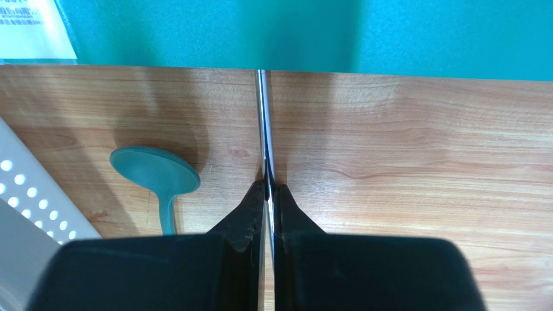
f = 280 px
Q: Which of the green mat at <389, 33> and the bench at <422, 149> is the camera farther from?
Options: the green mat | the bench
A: the bench
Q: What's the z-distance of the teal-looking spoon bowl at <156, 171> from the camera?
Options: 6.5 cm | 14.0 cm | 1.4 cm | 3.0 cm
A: 14.0 cm
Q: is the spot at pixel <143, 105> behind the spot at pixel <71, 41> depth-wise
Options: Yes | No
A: Yes
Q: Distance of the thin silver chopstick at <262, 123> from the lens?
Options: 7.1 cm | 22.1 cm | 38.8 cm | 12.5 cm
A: 12.5 cm
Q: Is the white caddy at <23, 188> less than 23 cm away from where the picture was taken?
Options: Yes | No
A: Yes
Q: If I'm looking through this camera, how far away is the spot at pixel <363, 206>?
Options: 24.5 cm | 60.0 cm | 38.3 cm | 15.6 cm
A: 15.6 cm
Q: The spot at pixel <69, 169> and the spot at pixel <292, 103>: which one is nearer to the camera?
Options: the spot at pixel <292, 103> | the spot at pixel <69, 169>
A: the spot at pixel <292, 103>
